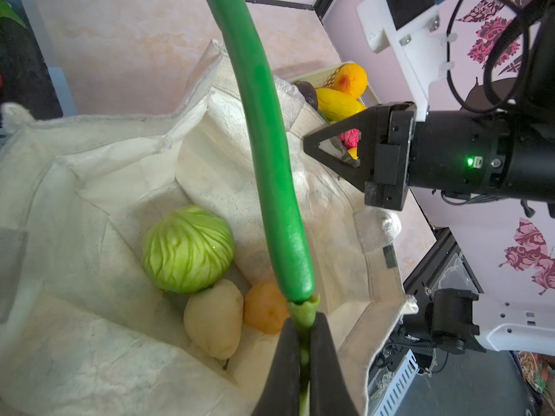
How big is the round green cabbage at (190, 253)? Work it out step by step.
Physical size ≈ 8.3 cm
Edge pixels: (166, 217), (211, 284)
Apparent size = √((211 − 166)² + (284 − 217)²) = 81 px
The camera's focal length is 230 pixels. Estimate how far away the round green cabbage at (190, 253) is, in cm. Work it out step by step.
Distance = focal length × physical size / apparent size = 230 × 8.3 / 81 = 23.6 cm
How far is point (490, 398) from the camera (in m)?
0.531
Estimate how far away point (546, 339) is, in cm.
29.4
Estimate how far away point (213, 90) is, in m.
0.185
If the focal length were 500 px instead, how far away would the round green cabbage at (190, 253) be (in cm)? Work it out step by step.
Distance = focal length × physical size / apparent size = 500 × 8.3 / 81 = 51.2 cm
